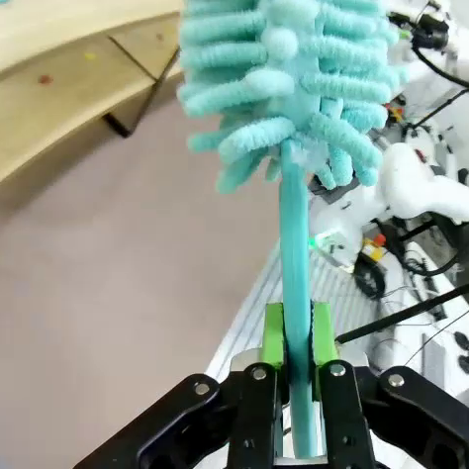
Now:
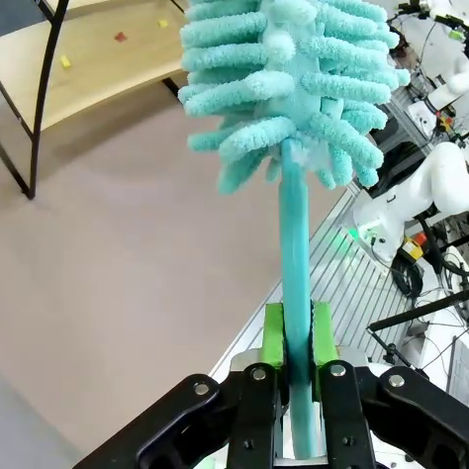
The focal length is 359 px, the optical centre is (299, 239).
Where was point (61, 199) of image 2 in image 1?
[8, 259]
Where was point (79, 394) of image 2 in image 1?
[58, 456]
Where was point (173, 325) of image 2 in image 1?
[137, 374]
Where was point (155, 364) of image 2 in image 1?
[125, 416]
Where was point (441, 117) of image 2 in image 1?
[392, 108]
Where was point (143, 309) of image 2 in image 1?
[105, 362]
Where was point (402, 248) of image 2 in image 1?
[362, 252]
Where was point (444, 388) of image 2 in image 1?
hidden
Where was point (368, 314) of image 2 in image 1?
[334, 323]
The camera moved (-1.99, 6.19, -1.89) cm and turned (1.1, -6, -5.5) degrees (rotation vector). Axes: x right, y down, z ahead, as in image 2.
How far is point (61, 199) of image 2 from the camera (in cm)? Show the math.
Same point in image 1: (8, 259)
Lens distortion: too large to triangulate
Depth ≈ 48.1 cm
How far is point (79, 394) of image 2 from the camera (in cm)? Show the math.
Same point in image 1: (58, 456)
Lens distortion: too large to triangulate
Depth ≈ 39.7 cm
